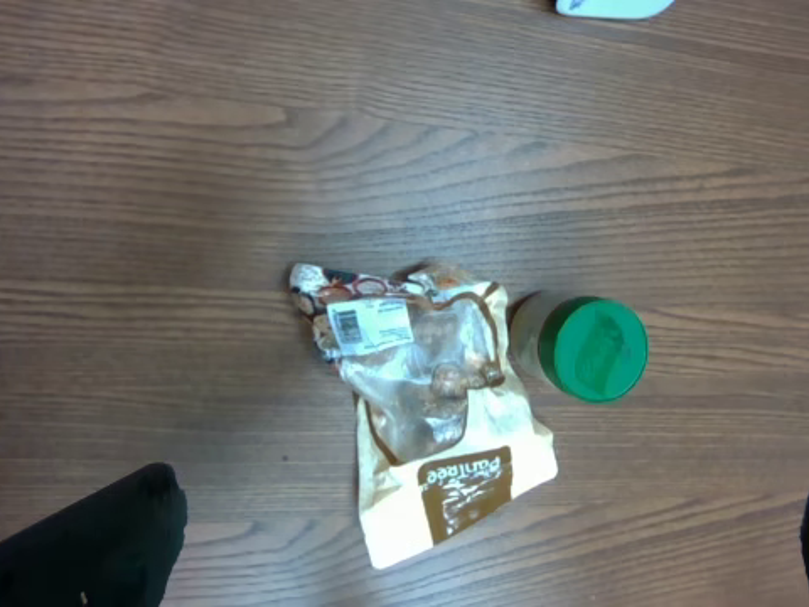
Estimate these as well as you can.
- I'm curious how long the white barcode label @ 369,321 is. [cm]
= 5.0
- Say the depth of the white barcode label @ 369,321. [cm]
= 34.6
